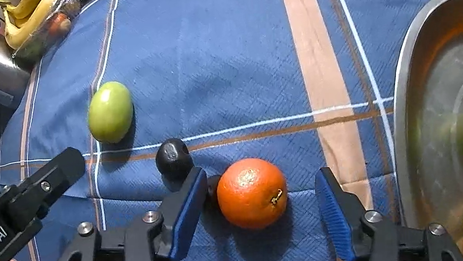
Q: If the orange at column 252, row 189 and the green fruit at column 110, row 111 were both pushed rightward across the camera's view, which of the green fruit at column 110, row 111 or the orange at column 252, row 189 would be in the lead?
A: the orange
Q: Asked to hand over the right-hand one of the two as seen in the picture, which would you give, the green fruit at column 110, row 111 or the orange at column 252, row 189?
A: the orange
